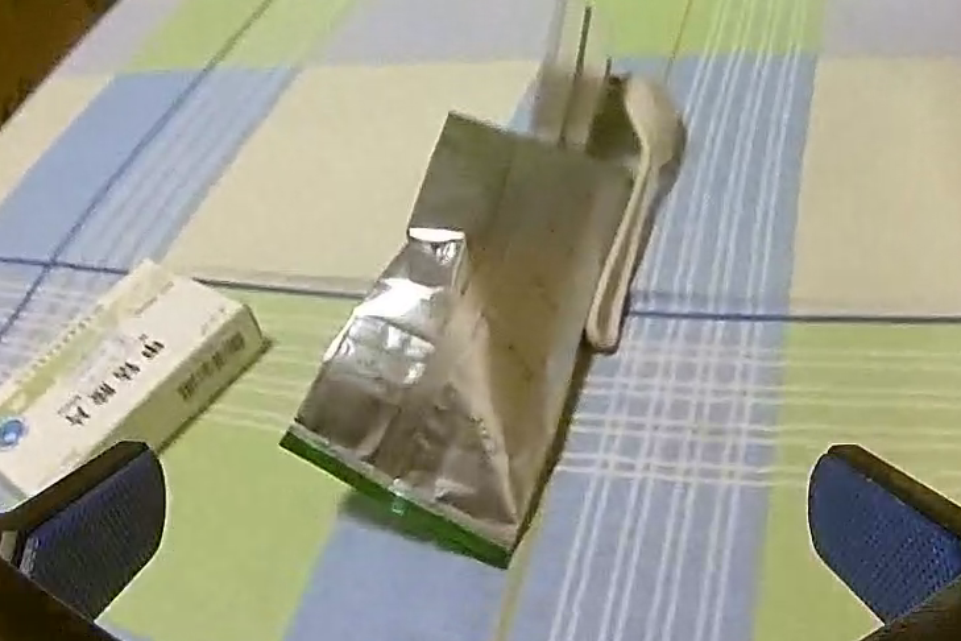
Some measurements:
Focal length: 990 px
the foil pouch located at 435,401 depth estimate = 32.3 centimetres.
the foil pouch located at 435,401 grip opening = 7.8 centimetres.
